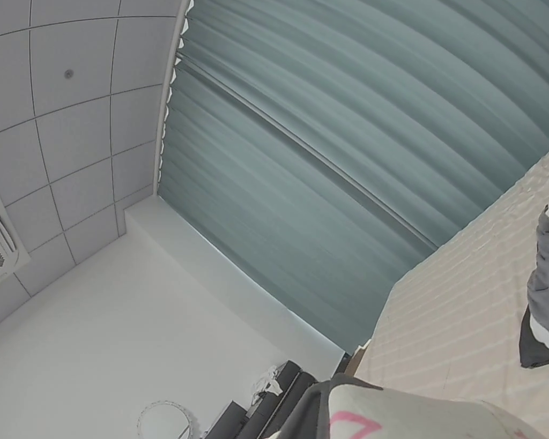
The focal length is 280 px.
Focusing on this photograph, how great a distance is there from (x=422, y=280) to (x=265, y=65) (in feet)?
5.570

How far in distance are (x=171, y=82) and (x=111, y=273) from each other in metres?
2.064

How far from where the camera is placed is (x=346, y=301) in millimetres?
2377

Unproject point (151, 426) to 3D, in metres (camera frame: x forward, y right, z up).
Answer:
(2.062, -1.186, -1.808)

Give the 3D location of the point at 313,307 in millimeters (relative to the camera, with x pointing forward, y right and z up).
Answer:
(2661, 378, -875)

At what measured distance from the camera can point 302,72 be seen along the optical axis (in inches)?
65.69

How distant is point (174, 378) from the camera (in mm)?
2405

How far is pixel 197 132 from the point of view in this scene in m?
2.484

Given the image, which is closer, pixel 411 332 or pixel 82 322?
pixel 411 332

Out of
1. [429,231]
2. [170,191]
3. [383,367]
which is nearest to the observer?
[383,367]

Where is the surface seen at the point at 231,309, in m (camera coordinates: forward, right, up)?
(2.743, -0.453, -0.893)

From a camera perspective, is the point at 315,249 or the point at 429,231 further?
the point at 315,249

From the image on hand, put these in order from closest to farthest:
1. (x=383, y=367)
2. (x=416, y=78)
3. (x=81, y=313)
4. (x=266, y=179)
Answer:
(x=383, y=367), (x=416, y=78), (x=266, y=179), (x=81, y=313)

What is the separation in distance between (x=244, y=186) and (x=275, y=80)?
94.5 cm

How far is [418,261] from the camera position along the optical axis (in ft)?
5.779

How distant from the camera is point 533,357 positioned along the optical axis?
368mm

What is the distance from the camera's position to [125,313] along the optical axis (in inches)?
105.29

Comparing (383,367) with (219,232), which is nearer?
(383,367)

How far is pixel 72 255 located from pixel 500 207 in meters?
3.658

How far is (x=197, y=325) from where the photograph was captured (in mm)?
2799

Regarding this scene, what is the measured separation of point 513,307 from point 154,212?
11.050 feet

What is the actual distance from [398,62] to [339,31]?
396 millimetres

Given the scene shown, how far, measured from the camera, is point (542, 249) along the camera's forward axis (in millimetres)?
429
